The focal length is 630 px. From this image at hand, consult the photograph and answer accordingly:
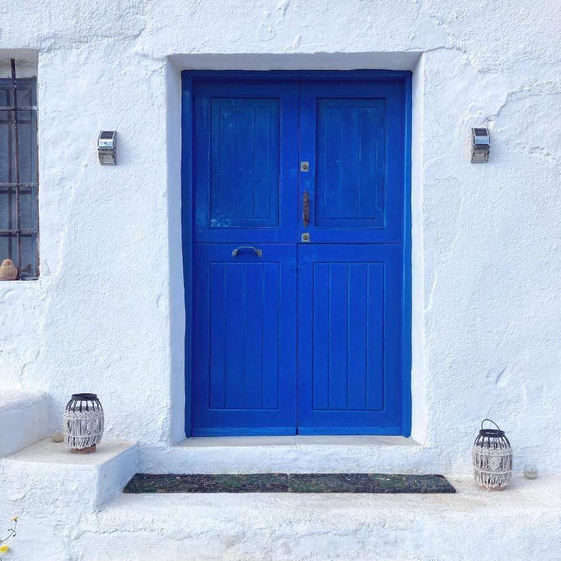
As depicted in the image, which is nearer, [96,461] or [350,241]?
[96,461]

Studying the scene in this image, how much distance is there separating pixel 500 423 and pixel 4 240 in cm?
284

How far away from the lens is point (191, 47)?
320cm

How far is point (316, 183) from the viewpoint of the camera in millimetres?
3455

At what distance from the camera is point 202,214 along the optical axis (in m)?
3.46

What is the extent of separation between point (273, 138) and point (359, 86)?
1.79 ft

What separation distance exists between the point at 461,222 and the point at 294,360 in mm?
1150

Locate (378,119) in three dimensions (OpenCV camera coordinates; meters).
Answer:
(0.54, -0.88, 3.46)

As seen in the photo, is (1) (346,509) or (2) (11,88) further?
(2) (11,88)

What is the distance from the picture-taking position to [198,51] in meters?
3.20

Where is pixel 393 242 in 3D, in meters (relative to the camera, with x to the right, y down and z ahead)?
(0.61, -0.21, 3.44)

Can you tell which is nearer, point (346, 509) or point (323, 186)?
point (346, 509)

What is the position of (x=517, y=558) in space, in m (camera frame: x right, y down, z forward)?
(1.02, 1.19, 2.70)

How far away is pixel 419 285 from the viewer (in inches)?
128

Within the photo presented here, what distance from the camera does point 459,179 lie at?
10.5ft

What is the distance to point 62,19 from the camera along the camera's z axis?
3.26 m

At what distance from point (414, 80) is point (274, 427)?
2024 millimetres

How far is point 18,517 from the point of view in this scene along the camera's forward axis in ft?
9.09

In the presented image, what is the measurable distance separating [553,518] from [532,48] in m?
2.24

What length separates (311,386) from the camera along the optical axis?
3.46 meters

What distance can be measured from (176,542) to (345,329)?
140 cm
